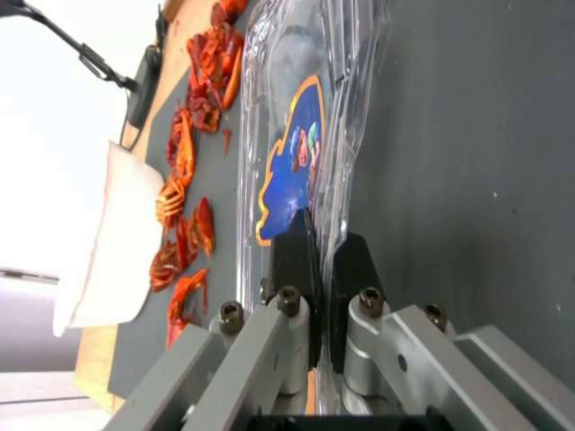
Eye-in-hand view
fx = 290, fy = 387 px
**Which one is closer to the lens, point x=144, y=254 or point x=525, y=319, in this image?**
Point x=525, y=319.

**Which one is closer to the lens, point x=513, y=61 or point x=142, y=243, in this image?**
Point x=513, y=61.

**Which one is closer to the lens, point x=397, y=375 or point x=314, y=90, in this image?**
Point x=397, y=375.

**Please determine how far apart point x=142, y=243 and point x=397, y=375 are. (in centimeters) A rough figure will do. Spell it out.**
Thirty-nine centimetres.

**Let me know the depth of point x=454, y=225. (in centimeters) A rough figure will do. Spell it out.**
Fourteen centimetres.

